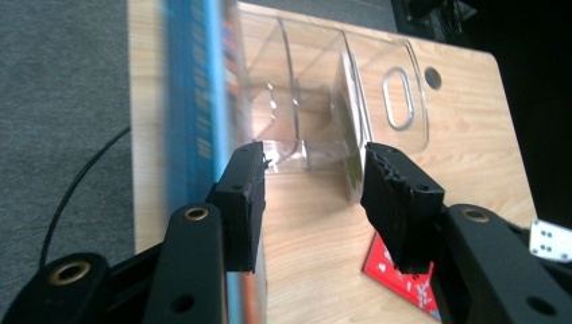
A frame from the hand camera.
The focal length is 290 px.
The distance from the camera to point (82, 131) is 87.3 centimeters.
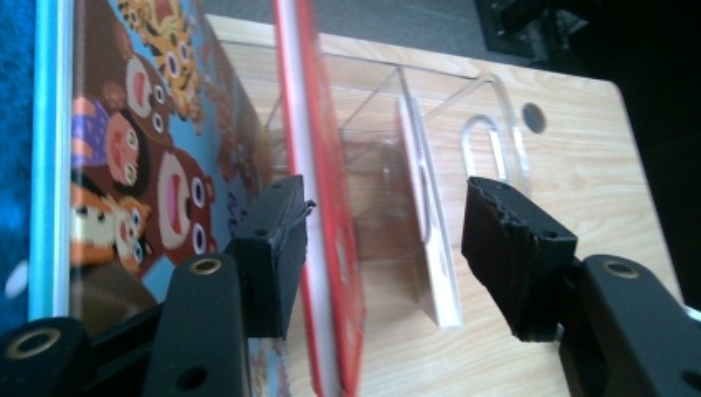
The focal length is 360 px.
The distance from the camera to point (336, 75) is 28.0 centimeters.
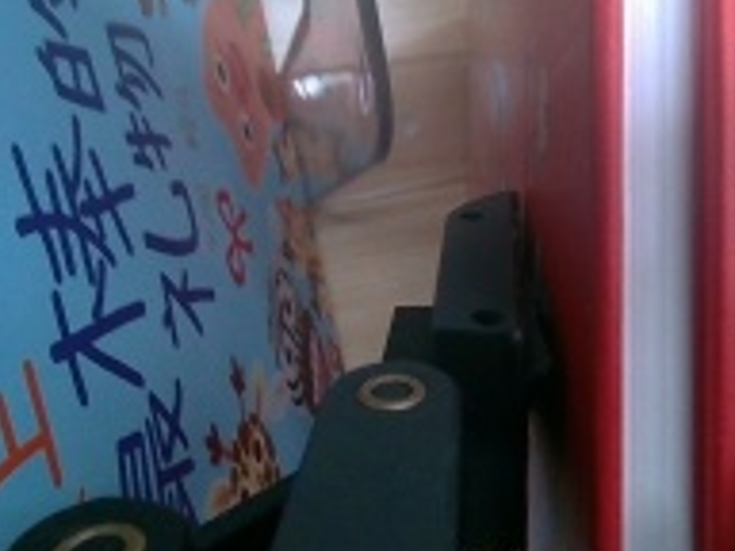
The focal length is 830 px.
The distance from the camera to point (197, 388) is 16.6 centimeters.
